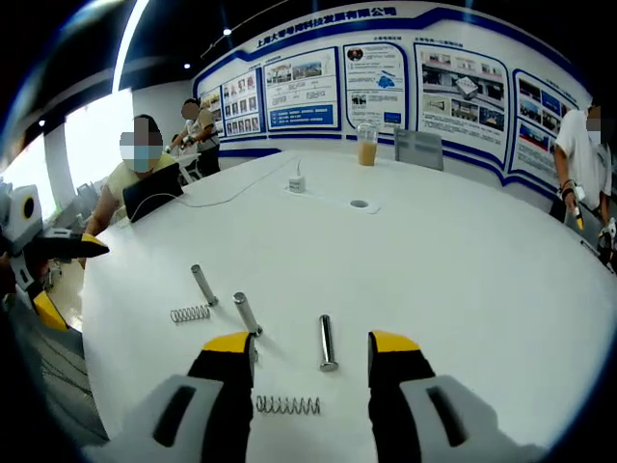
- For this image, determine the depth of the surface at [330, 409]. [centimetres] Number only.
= 12.2
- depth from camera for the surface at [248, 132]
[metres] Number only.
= 2.851
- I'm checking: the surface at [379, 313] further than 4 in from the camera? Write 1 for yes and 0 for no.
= 1
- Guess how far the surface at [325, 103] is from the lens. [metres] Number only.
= 1.952
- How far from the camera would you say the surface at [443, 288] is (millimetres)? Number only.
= 221
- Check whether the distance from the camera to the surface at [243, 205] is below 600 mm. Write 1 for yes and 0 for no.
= 1
